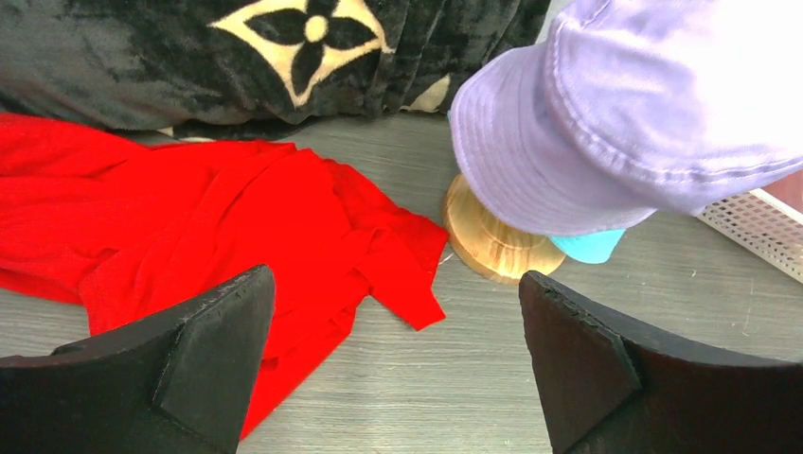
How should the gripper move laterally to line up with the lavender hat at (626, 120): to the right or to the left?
right
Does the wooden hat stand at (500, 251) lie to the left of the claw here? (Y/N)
N
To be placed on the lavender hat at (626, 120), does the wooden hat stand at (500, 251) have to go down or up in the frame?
up
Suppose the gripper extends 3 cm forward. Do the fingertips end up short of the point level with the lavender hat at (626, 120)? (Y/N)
Y
